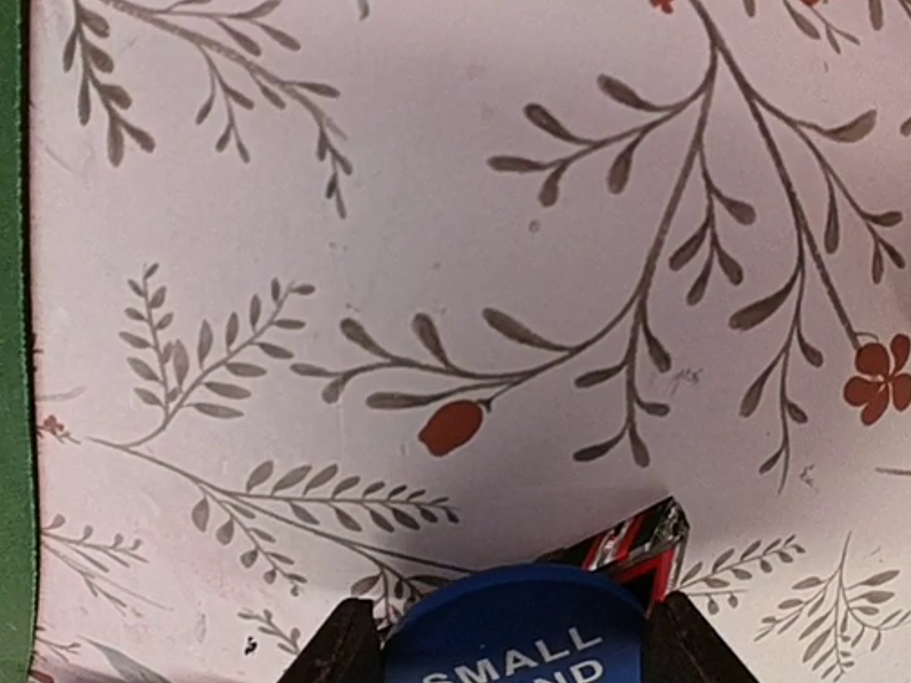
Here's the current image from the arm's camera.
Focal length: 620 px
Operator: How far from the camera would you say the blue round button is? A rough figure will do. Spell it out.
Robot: four inches
